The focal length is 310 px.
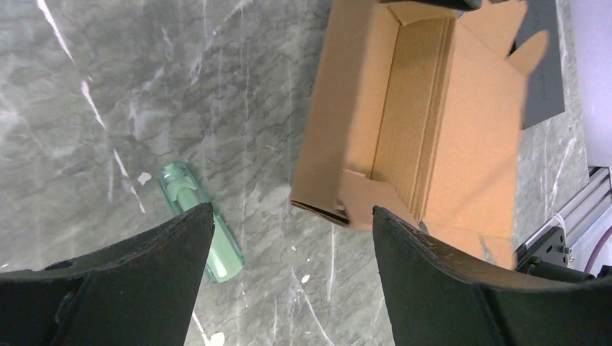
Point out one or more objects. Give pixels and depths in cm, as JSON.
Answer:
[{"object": "dark slab", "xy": [545, 87], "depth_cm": 36.8}]

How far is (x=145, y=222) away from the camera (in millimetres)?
194

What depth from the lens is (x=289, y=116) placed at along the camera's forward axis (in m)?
0.237

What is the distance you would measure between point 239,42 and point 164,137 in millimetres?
83

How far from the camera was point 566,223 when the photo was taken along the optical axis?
0.470m

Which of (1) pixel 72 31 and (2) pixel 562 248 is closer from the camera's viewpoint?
(1) pixel 72 31

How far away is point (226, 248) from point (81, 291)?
0.146 meters

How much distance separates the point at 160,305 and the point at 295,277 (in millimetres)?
163

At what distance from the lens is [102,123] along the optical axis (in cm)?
18.0

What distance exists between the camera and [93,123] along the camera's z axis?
178mm

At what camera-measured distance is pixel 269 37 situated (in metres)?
0.226

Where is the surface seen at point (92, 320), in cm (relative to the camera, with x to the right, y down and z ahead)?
(-4.5, 3.1, 6.5)

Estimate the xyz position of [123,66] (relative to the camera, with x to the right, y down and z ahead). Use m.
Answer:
(-0.108, -0.064, 0.184)

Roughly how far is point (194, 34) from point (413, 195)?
19.6 centimetres

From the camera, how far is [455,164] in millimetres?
261

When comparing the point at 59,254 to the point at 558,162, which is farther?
the point at 558,162

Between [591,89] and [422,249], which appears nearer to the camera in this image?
[422,249]

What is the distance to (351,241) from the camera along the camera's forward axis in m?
0.272
